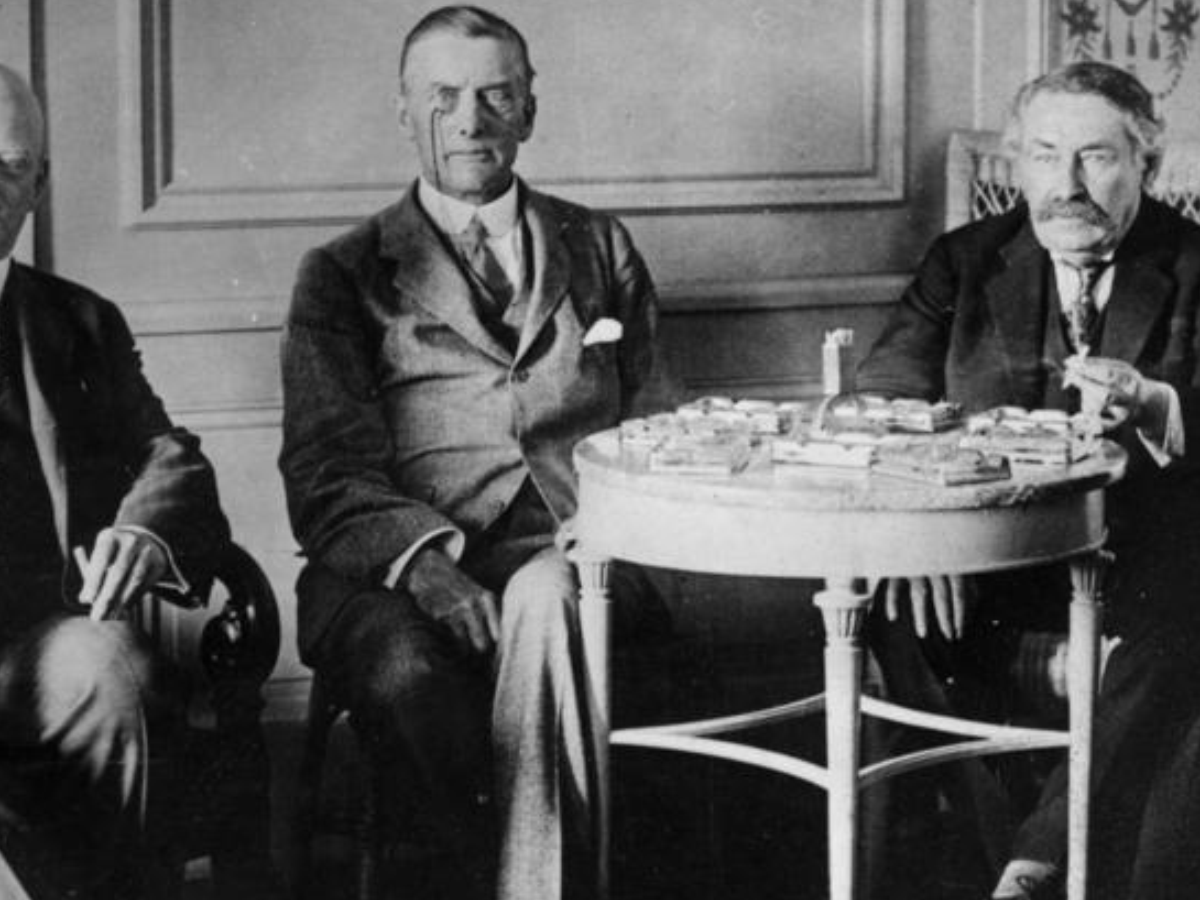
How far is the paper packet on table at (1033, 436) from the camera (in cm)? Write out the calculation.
Opposite edges: (964, 433), (1103, 441)
Real size ≈ 16.0 cm
Apparent size = √((1103 − 964)² + (441 − 433)²) = 139 px
Focal length ≈ 2110 px
Distance = focal length × real size ÷ apparent size = 2110 × 16.0 ÷ 139 = 242.9 cm
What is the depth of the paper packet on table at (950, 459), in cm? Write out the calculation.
Opposite edges: (879, 450), (1009, 476)
Real size ≈ 14.3 cm
Apparent size = √((1009 − 879)² + (476 − 450)²) = 133 px
Distance = focal length × real size ÷ apparent size = 2110 × 14.3 ÷ 133 = 226.9 cm
